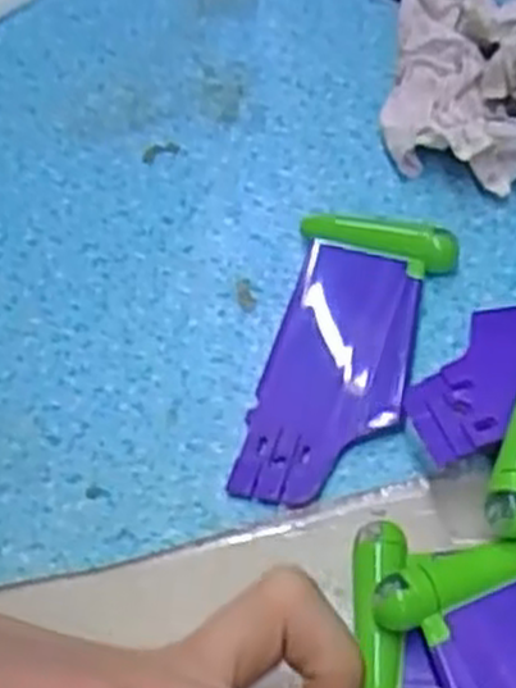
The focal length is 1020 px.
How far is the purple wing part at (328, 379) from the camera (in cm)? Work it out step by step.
Edge pixels: (384, 219), (302, 507)
Actual size ≈ 7.8 cm
Apparent size = √((384 − 302)² + (507 − 219)²) = 299 px
Distance from the camera = focal length × actual size ÷ apparent size = 1020 × 7.8 ÷ 299 = 26.6 cm
